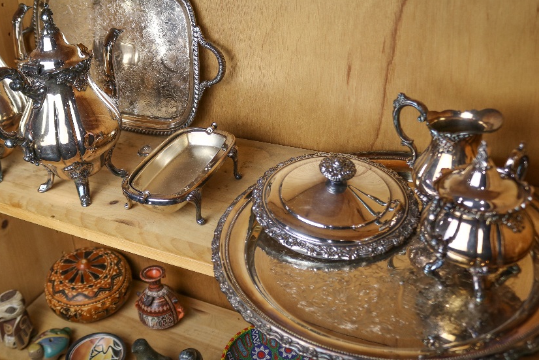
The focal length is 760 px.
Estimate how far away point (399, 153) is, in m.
1.022
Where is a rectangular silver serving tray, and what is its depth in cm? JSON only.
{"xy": [139, 45], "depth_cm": 111.1}
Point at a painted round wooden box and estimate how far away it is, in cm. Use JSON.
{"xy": [88, 284], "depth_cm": 129.9}
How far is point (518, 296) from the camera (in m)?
0.815
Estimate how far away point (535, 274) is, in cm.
83.4
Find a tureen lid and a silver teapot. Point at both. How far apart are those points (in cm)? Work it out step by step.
Tureen lid: at (335, 206), depth ≈ 87.4 cm
Silver teapot: at (59, 108), depth ≈ 96.9 cm
Gap in the image plane ≈ 35.7 cm
Depth gap = 96.9 − 87.4 = 9.5 cm
Straight-line distance = √(gap in the image plane² + depth gap²) = √(35.7² + 9.5²) = 36.9 cm
